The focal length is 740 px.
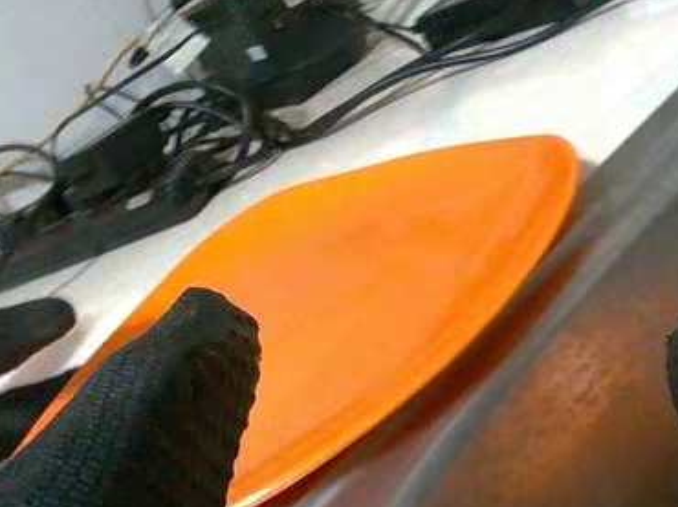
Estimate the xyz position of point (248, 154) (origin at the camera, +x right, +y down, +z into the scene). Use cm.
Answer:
(-6.3, -7.0, 53.4)

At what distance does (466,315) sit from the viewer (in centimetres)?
20.5

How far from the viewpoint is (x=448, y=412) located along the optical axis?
189 millimetres

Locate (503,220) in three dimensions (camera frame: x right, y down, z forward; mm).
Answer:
(56, -11, 244)

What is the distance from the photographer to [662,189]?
0.747 feet

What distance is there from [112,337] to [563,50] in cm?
28.2

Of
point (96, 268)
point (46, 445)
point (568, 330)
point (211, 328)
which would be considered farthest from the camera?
point (96, 268)

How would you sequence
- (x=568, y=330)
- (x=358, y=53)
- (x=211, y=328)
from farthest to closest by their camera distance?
1. (x=358, y=53)
2. (x=568, y=330)
3. (x=211, y=328)

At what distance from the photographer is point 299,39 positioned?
2.100 feet

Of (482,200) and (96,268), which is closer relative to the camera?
(482,200)

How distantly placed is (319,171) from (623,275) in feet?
0.86

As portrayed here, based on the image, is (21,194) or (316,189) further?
(21,194)

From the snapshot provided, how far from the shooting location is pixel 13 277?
2.035ft

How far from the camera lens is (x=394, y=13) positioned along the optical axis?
650 millimetres

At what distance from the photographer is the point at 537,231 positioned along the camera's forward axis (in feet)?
0.72

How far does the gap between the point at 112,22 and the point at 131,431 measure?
2.531 ft

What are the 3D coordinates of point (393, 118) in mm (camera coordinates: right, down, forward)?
(35, -85, 463)

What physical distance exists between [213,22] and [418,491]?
0.56 meters

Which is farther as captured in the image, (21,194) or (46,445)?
(21,194)

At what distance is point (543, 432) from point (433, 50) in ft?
1.28

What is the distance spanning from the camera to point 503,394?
0.19m

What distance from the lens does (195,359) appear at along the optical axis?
84mm
